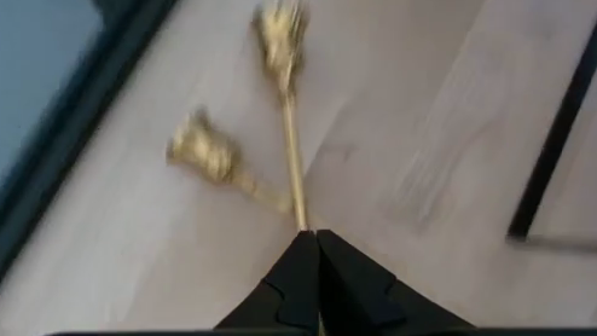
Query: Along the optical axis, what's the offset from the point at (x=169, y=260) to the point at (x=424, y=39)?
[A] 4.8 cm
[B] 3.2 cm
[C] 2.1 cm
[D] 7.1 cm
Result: B
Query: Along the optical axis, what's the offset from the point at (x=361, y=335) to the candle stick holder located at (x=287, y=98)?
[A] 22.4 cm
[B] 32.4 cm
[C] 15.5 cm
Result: C
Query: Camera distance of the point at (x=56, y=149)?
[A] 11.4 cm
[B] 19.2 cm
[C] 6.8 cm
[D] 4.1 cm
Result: B
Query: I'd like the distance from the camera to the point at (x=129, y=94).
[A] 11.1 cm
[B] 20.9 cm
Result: B
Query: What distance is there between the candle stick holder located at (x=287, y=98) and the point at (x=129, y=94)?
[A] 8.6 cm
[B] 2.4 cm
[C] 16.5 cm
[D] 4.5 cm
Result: A
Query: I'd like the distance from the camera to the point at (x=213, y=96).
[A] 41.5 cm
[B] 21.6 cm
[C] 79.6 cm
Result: B
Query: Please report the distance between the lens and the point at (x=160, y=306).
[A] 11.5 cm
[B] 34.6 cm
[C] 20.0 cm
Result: C
